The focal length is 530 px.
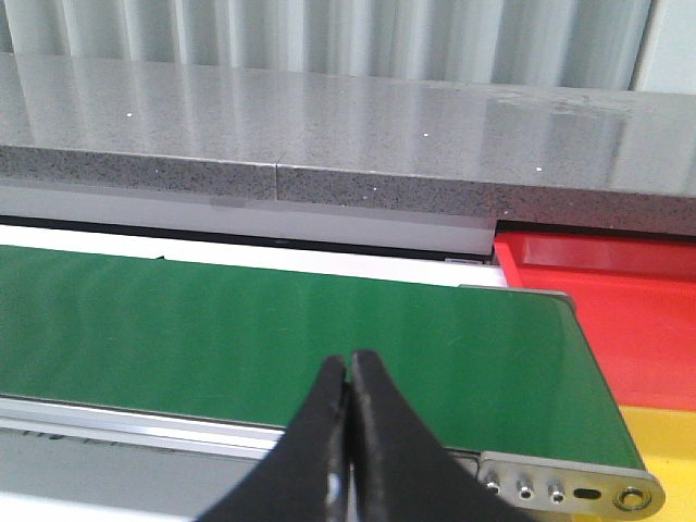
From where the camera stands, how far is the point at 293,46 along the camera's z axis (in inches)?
38.67

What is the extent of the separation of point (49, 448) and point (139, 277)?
11.4 cm

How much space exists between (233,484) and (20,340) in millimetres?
143

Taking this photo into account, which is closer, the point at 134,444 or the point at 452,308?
the point at 134,444

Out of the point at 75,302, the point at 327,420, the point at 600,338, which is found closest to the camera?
the point at 327,420

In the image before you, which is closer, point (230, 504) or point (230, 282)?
point (230, 504)

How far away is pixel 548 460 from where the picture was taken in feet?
0.770

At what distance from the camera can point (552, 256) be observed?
0.524 meters

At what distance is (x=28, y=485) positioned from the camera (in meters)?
0.288

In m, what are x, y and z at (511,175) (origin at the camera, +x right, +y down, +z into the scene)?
(0.154, -0.071, 0.514)

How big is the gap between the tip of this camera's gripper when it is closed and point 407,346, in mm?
194

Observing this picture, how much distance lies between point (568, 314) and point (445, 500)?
1.009 ft

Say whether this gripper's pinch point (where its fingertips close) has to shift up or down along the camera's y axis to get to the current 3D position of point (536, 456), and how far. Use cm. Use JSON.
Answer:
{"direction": "down", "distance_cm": 6.0}

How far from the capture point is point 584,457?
0.238 meters

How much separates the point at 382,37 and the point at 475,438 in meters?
0.872

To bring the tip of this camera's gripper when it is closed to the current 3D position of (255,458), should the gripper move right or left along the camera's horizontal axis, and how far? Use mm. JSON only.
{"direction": "left", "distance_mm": 46}

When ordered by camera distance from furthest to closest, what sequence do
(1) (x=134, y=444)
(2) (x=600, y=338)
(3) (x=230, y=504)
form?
(2) (x=600, y=338), (1) (x=134, y=444), (3) (x=230, y=504)

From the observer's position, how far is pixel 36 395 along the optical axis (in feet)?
0.859

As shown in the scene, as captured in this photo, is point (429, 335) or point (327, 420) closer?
point (327, 420)

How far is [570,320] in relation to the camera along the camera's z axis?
0.338 meters

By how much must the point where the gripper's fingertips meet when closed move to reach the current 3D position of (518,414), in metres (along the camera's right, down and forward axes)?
(0.081, 0.049, 0.144)

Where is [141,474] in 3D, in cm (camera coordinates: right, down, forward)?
(-11.4, 12.2, 29.2)

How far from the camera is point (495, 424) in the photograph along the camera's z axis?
0.255 m

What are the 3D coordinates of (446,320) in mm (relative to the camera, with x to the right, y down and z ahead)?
(59, 44, 332)

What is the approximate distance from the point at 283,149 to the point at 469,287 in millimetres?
281

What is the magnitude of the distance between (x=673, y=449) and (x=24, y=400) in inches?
14.16

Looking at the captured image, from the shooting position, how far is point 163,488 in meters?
0.287
